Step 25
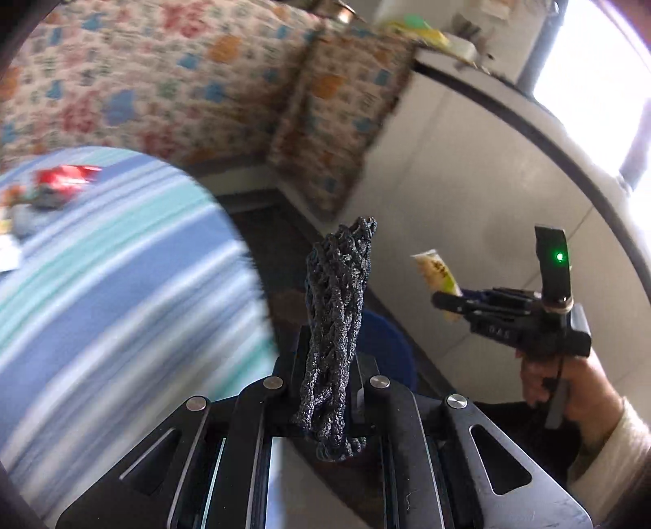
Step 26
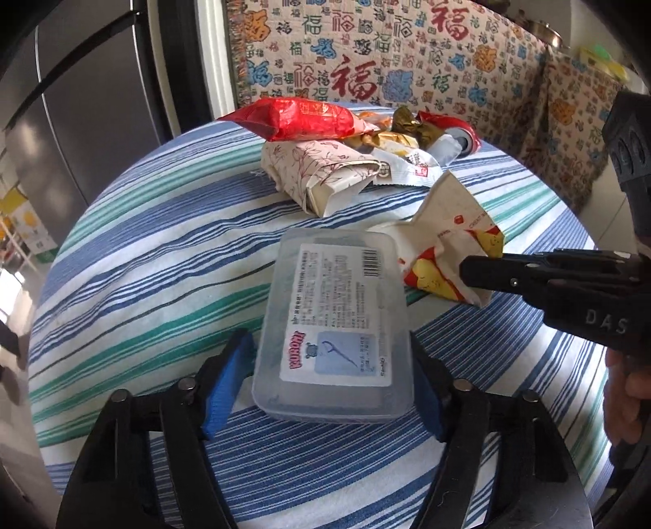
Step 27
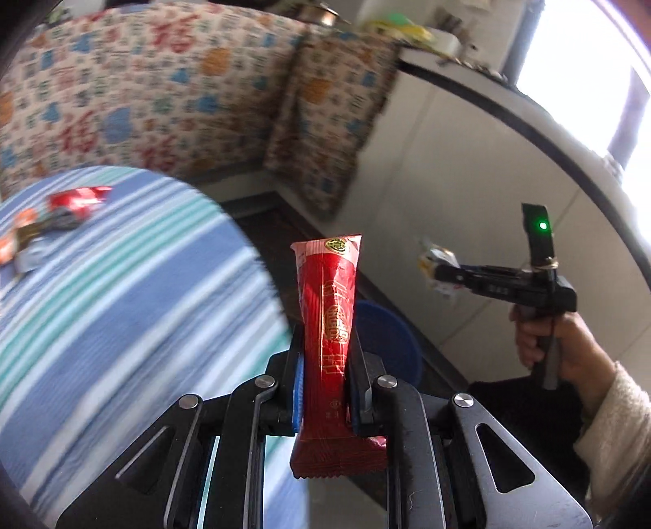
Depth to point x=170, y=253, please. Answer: 23.6 cm
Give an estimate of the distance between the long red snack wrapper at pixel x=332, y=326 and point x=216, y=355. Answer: 13.1 cm
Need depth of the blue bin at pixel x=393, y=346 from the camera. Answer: 57.6 cm
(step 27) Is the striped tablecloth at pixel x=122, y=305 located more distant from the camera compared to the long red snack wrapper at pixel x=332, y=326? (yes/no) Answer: yes
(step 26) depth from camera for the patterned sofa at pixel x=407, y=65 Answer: 46.0 cm
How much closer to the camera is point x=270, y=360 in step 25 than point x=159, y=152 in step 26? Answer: 10.7 cm
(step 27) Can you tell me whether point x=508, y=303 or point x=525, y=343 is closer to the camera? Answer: point x=525, y=343
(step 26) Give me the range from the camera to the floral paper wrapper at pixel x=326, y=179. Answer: 16.2 cm
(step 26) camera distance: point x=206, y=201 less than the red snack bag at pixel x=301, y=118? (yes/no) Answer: no
